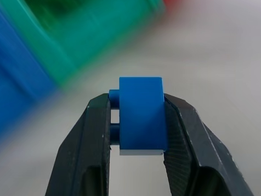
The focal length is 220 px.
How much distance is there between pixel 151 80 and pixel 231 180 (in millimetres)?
46

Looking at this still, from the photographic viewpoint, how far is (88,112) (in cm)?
7.4

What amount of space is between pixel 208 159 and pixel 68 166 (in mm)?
39

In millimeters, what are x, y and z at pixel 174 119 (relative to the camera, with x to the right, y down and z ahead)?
(15, 7, 75)

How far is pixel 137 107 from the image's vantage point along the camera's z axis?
0.084 m

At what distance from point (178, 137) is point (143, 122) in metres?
0.016

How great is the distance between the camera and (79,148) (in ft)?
0.210

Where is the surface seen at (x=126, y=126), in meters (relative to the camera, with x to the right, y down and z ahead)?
(-0.002, 0.011, 0.081)

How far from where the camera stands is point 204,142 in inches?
2.59

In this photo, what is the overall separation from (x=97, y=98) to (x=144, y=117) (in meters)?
0.020

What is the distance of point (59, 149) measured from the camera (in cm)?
6.3

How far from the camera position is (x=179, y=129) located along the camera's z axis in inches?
2.74

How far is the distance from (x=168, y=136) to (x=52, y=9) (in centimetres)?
19.3

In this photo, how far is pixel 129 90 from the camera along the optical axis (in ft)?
0.285

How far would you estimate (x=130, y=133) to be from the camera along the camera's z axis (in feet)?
0.264

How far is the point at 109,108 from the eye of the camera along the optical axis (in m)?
0.083

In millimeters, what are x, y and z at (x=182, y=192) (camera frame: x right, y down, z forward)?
(16, 29, 67)
